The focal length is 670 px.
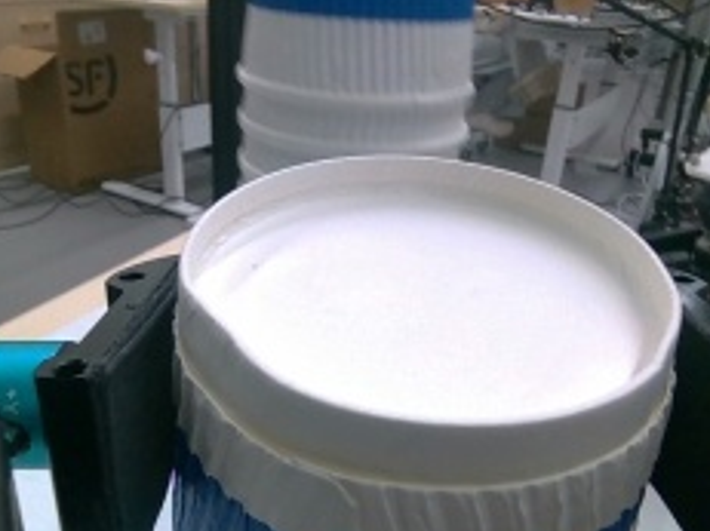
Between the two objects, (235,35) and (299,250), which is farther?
(235,35)

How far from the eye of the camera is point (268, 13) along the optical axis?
0.20 meters

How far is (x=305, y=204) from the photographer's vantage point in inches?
3.98

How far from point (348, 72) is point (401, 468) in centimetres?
15.3

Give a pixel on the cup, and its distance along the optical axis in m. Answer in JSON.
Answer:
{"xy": [425, 388], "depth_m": 0.069}

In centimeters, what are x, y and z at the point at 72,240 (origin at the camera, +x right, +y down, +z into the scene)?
(-93.2, -8.0, 217.7)

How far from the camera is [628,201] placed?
9.528ft

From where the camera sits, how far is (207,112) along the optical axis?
7.709 feet

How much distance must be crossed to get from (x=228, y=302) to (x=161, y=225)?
7.762 ft

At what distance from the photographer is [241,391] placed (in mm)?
68

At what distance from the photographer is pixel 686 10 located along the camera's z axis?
1701 mm

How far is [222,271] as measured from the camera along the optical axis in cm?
8.4

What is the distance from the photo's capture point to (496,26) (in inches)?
116.13

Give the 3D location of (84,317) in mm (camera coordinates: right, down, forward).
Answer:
(-230, 45, 560)

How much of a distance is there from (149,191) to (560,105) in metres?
1.65

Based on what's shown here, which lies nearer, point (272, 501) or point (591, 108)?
point (272, 501)

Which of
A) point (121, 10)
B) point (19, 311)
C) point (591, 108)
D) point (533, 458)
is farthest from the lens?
point (591, 108)

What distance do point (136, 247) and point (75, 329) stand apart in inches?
67.31
